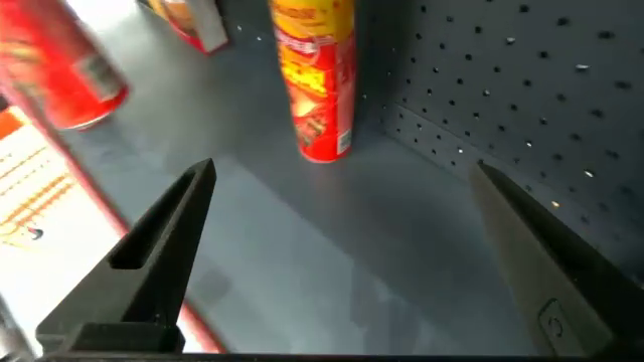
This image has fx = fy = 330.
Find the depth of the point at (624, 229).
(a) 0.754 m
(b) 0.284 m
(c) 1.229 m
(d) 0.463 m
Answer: (b)
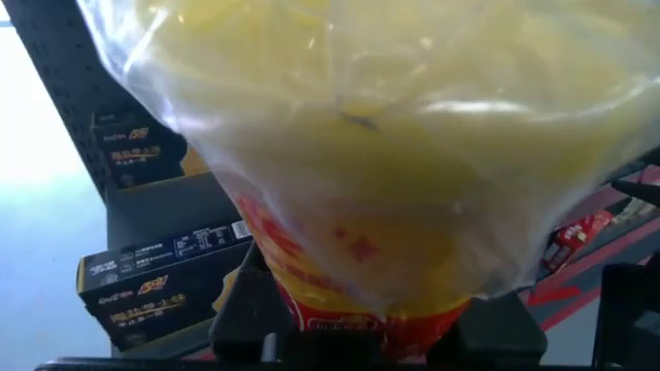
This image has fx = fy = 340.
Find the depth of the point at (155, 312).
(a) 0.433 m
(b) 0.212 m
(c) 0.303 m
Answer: (c)
